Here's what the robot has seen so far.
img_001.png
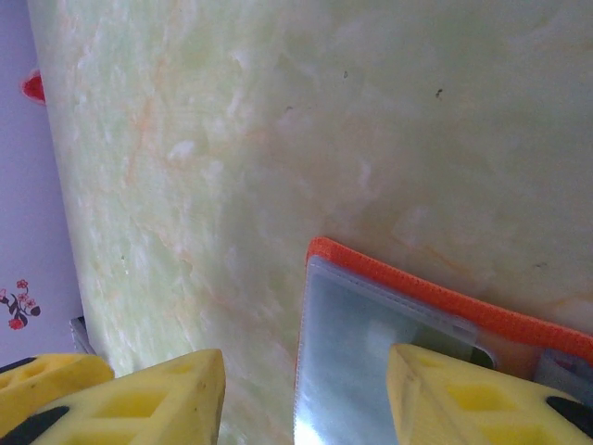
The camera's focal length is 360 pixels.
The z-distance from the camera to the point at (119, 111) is 231 millimeters.
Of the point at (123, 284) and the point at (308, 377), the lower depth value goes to the point at (308, 377).
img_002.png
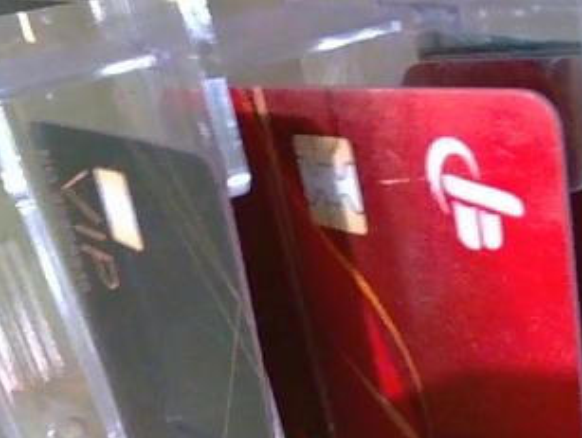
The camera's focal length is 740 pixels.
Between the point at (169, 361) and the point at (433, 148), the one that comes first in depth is the point at (433, 148).
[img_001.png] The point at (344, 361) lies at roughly 113 millimeters from the camera.
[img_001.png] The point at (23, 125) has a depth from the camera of 440 millimeters.
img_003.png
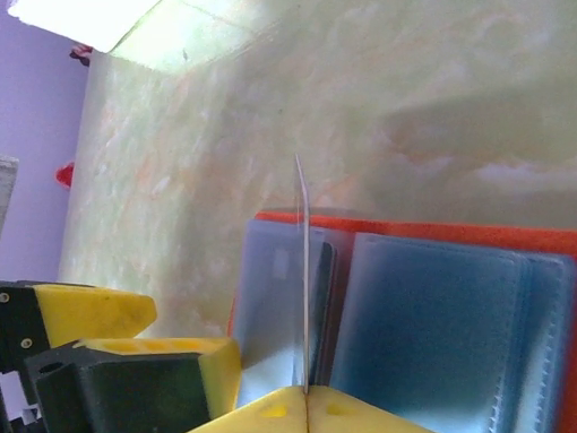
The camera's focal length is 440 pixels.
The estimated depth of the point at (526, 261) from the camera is 90 millimeters.
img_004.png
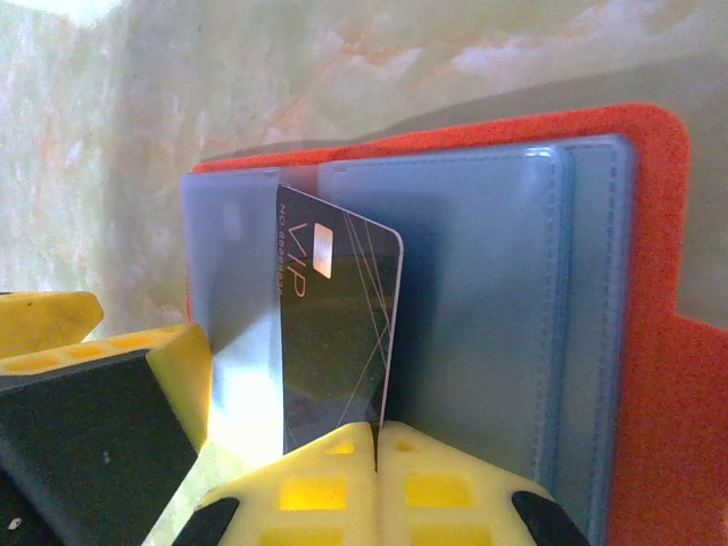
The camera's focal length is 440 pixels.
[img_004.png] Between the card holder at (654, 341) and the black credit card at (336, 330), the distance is 60 millimeters.
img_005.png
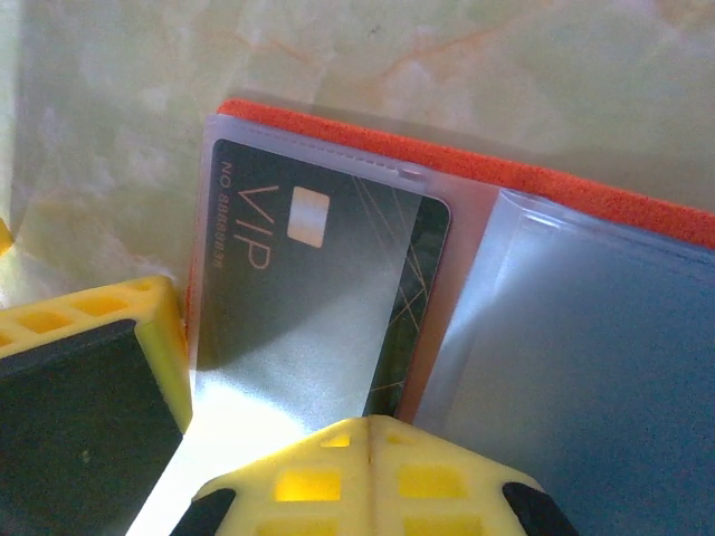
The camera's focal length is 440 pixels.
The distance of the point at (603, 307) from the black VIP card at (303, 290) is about 60 millimeters.
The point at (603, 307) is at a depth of 71 millimeters.
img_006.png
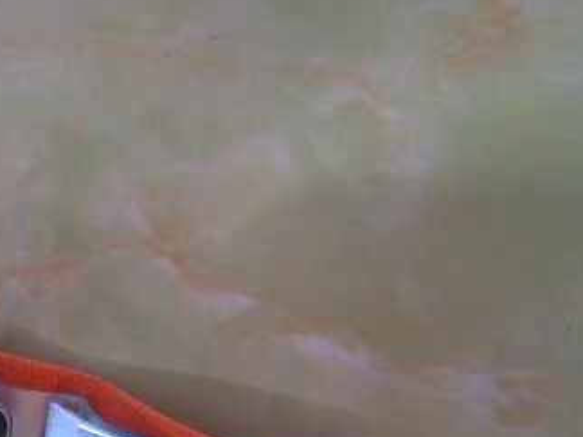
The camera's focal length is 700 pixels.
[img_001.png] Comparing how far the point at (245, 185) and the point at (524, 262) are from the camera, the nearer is the point at (524, 262).
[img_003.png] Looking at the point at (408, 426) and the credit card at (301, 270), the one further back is the credit card at (301, 270).
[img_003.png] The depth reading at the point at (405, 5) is 148 millimeters.
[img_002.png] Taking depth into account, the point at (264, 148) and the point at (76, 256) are 52 millimeters apart.
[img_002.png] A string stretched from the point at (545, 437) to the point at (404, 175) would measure 29 millimeters.
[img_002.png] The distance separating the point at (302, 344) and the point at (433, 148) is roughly 38 millimeters.
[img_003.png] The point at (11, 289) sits 211 millimeters from the camera.
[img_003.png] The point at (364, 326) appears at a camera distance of 126 millimeters.
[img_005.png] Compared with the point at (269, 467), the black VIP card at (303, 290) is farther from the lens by 29 millimeters.
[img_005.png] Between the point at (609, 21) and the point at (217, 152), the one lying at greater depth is the point at (217, 152).
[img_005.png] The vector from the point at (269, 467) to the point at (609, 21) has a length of 87 millimeters.
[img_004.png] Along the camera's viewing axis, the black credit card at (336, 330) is 99 millimeters out.
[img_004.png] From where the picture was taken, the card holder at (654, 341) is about 72 millimeters away.
